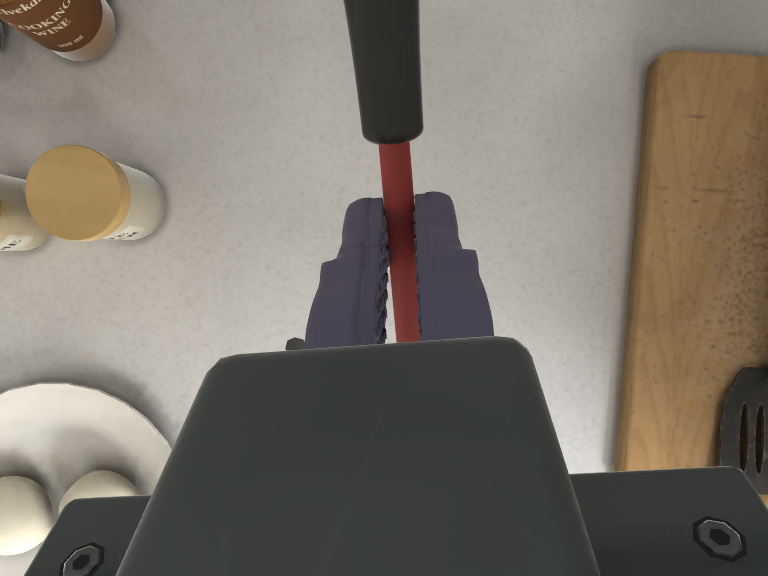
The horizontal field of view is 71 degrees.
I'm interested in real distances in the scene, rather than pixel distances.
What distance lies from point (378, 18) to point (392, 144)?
3.3 cm

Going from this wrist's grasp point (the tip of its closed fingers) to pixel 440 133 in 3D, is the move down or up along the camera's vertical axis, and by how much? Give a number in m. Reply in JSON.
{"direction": "up", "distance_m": 0.102}

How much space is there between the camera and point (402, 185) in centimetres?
15.7

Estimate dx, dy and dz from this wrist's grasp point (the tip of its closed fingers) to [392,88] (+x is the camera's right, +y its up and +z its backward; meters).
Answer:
(-0.003, 0.034, 0.019)

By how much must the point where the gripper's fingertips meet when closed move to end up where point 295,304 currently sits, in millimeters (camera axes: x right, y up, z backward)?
(-77, -34, -268)

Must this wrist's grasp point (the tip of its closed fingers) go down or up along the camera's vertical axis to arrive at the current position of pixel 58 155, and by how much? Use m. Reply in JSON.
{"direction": "up", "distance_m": 0.063}

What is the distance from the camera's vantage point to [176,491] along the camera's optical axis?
0.129 ft

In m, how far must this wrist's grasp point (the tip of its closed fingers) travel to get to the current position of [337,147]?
0.280

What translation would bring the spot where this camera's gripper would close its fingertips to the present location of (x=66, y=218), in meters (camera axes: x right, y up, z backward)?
(-0.208, 0.023, -0.177)

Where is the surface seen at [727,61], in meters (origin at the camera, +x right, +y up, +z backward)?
(0.264, 0.174, -0.413)

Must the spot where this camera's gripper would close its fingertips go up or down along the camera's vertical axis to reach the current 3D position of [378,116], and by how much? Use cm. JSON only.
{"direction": "up", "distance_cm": 2.7}

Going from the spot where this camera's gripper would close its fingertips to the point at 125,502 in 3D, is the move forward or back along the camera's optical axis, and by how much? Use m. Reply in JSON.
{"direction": "back", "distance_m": 0.102}

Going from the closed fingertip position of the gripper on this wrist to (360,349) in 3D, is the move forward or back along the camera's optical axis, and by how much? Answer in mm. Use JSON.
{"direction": "back", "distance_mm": 116}

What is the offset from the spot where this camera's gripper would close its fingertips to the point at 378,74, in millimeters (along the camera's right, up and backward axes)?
(-7, 37, 20)

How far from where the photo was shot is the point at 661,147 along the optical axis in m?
0.416

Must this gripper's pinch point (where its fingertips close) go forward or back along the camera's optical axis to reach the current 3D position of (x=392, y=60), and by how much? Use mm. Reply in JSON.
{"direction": "back", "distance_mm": 21}

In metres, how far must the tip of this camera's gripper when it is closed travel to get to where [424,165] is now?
0.277

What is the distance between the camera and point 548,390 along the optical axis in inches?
17.60
